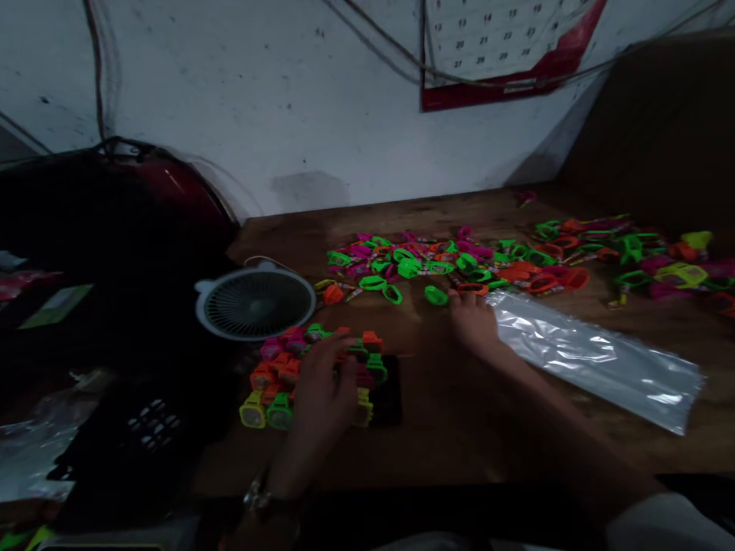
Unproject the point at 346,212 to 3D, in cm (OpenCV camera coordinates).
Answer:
(-7.4, -29.7, 86.1)

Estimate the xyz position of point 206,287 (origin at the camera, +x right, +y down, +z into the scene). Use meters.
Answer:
(-0.250, 0.026, 0.379)

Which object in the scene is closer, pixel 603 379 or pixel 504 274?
pixel 603 379

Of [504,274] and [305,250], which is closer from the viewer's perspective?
[504,274]

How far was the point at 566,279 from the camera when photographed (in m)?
0.462

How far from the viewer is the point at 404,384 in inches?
14.69

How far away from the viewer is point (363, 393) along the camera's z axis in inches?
10.99

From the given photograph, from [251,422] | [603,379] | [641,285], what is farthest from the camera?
[641,285]

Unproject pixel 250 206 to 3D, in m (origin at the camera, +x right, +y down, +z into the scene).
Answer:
(-0.422, -0.331, 0.880)

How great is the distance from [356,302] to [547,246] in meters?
0.471

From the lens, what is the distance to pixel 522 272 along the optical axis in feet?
1.596

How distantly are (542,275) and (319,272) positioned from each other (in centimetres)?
50.5

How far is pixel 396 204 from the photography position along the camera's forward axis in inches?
33.97

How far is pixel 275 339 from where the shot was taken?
0.354 m

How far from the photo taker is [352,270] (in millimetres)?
581

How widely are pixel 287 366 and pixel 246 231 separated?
735 mm

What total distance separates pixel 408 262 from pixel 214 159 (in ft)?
2.354

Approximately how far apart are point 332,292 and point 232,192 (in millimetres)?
660

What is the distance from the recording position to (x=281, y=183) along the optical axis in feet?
2.644

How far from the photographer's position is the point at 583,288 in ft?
1.545

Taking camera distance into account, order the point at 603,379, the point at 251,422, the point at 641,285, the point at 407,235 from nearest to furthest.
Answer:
the point at 251,422, the point at 603,379, the point at 641,285, the point at 407,235

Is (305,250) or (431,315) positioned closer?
(431,315)

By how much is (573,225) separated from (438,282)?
398 millimetres
